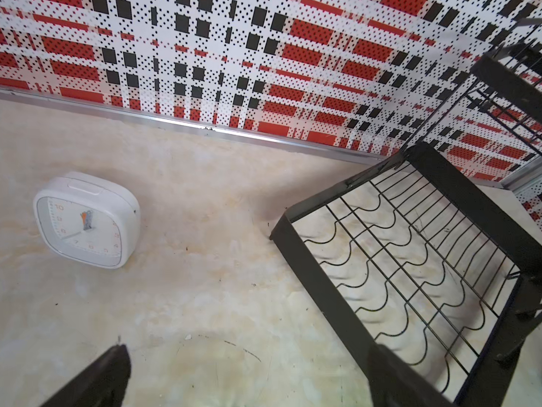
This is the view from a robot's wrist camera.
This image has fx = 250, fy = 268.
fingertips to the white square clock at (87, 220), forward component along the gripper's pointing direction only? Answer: 0.16 m
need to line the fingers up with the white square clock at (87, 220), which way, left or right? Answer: left
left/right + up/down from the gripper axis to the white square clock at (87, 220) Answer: left: 0.16 m, down: 0.03 m
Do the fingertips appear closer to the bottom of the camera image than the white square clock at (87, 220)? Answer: yes
